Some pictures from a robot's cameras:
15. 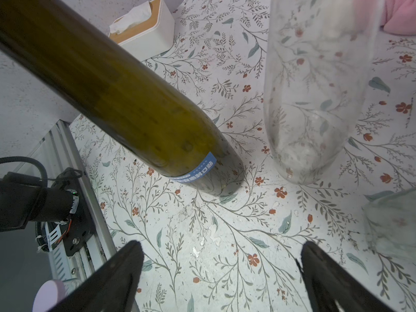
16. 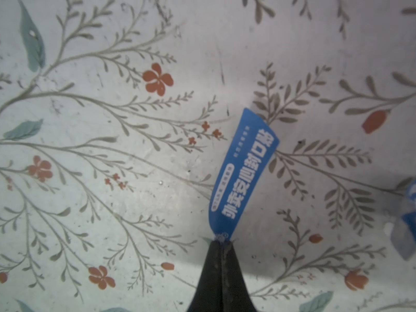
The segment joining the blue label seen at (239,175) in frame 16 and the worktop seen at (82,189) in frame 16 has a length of 9.3 centimetres.
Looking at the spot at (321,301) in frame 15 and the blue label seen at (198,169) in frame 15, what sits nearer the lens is the spot at (321,301) in frame 15.
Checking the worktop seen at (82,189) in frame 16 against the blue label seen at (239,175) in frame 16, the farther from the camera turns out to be the worktop.
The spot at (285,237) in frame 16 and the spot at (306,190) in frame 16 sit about 2.7 centimetres from each other.
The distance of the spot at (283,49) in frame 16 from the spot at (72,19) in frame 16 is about 10.2 centimetres.
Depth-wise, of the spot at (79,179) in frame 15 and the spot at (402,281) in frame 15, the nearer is the spot at (402,281) in frame 15.
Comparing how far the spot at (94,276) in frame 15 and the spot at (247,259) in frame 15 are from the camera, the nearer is the spot at (94,276) in frame 15.
